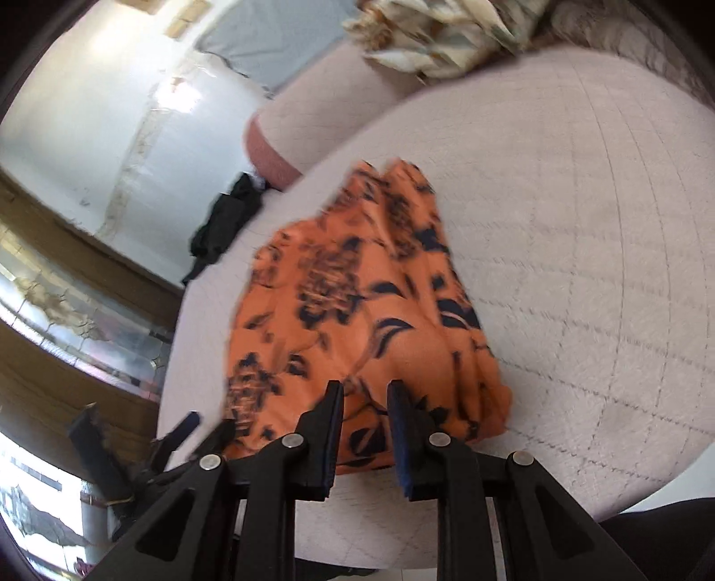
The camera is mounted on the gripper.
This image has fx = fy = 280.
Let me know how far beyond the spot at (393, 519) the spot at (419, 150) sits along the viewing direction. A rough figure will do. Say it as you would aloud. seven inches
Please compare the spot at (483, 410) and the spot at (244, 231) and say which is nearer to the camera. the spot at (483, 410)
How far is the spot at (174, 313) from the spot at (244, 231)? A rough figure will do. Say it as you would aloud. thirty-two inches
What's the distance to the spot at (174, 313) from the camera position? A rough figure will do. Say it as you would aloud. forty-five inches
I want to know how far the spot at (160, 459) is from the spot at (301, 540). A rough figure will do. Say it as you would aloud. six inches
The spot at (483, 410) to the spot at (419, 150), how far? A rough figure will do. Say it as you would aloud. thirteen inches
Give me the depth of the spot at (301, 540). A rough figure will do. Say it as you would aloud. seven inches
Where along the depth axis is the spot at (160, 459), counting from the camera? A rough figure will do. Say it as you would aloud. eight inches
